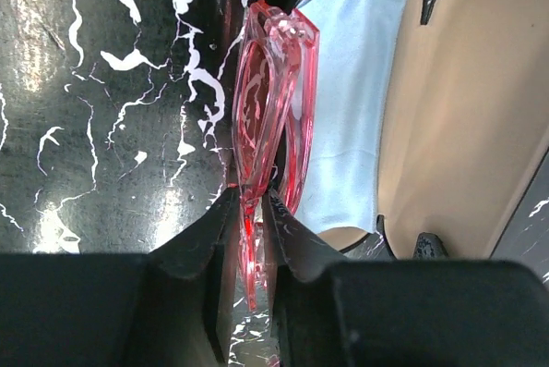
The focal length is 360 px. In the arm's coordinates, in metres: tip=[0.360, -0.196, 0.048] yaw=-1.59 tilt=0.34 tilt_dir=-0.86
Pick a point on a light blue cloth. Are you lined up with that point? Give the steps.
Light blue cloth: at (357, 11)
Spot straight below the gripper: (232, 145)
Gap right in the image ≈ 0.050 m
Gap up in the image ≈ 0.064 m
Image right, in the arm's axes = (cos(yaw), sin(yaw)) = (cos(-1.59), sin(-1.59)) = (-0.019, -1.000)
Image up, in the arm's axes = (-sin(yaw), cos(yaw)) = (1.000, -0.019)
Move = gap right × image right + gap up × image up = 0.050 × (-0.019, -1.000) + 0.064 × (1.000, -0.019) = (0.063, -0.051) m
Goal = tip + move = (0.360, -0.196) + (0.063, -0.051) = (0.423, -0.247) m
Length of the move = √(0.063² + (-0.051)²) = 0.081 m
Lined up (within 0.02 m)? 0.081 ≥ 0.02, so no
